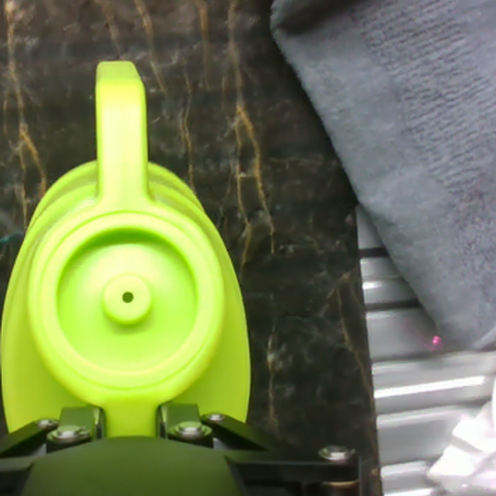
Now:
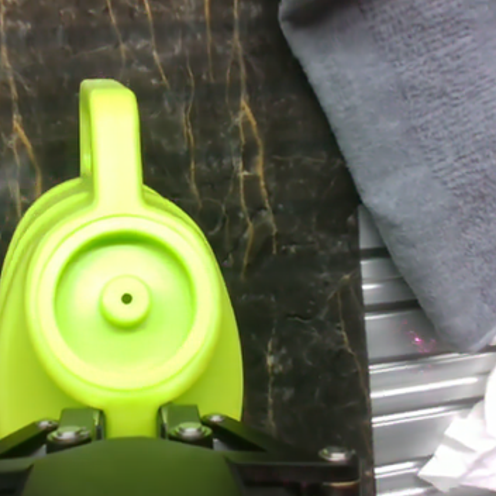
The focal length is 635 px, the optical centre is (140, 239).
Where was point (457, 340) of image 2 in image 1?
[458, 337]
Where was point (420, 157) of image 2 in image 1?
[416, 157]
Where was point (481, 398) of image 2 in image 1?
[488, 398]
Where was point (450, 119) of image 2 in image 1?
[445, 120]
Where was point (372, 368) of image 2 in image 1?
[375, 367]
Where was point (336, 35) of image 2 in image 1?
[327, 41]
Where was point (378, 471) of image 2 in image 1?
[384, 470]
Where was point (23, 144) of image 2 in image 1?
[29, 150]
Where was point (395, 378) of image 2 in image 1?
[398, 377]
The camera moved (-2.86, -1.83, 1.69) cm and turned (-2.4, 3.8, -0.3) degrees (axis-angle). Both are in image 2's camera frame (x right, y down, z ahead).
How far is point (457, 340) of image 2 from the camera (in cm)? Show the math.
Match in image 1: (458, 337)
Lens distortion: small
With the camera's turn undone = (458, 337) rotated by (2.4, -3.8, 0.3) degrees = (405, 309)
Parallax in x = 405 - 457 = -52 px
Pixels from centre = 405 - 140 = 265 px
Depth = (focal length · move right - pixels from centre · move ahead) / parallax = (635 · (-2.86) - 265 · 1.69) / (-52) = (-1816.1 - 447.85) / (-52) = -2263.95 / (-52) = 43.5 cm
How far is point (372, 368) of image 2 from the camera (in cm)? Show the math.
Match in image 1: (375, 367)
Lens distortion: small
With the camera's turn undone = (375, 367) rotated by (2.4, -3.8, 0.3) degrees = (326, 338)
Parallax in x = 326 - 372 = -46 px
Pixels from centre = 326 - 140 = 186 px
Depth = (focal length · move right - pixels from centre · move ahead) / parallax = (635 · (-2.86) - 186 · 1.69) / (-46) = (-1816.1 - 314.34) / (-46) = -2130.44 / (-46) = 46.3 cm
